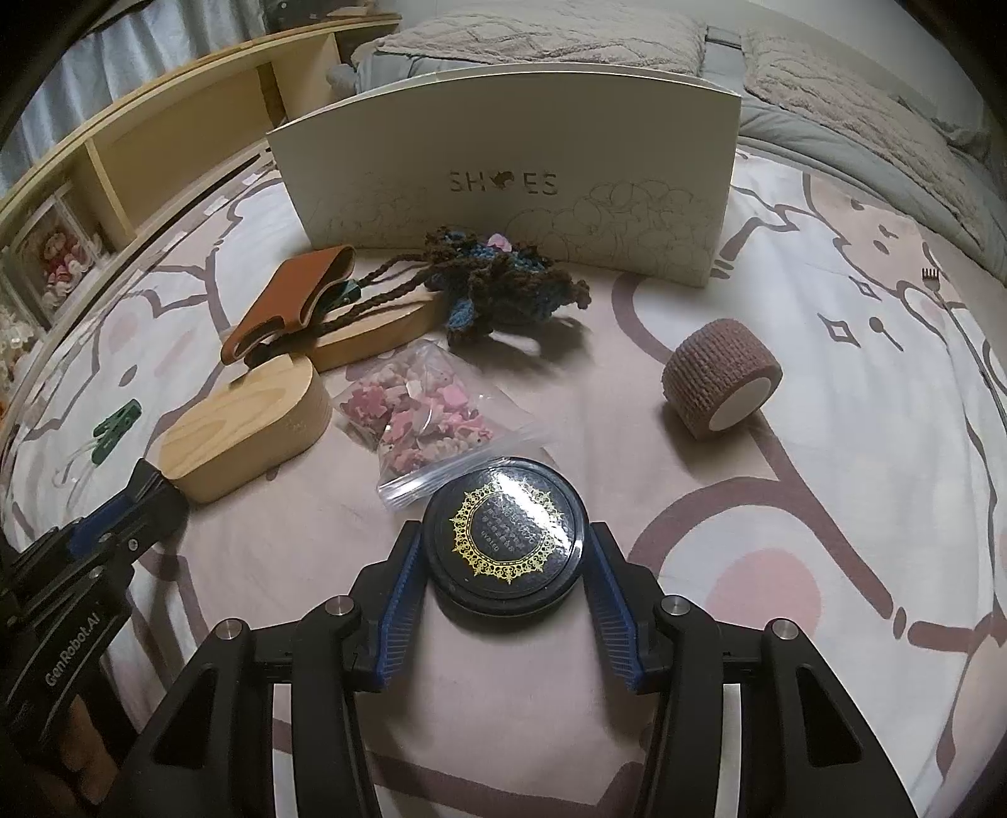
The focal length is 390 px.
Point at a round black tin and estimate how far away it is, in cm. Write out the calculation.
Position in the image: (505, 529)
Edge pixels: (432, 575), (582, 503)
Size in pixels = √((582 − 432)² + (575 − 503)²) = 166 px
Physical size ≈ 4.6 cm
Distance from the camera = focal length × physical size ÷ size in pixels = 390 × 4.6 ÷ 166 = 10.8 cm
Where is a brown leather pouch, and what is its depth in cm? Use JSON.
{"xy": [284, 308], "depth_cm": 14.5}
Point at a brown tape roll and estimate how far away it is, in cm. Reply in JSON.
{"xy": [722, 373], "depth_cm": 10.9}
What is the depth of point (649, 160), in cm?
14.2
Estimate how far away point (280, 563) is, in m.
0.118
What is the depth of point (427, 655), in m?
0.099
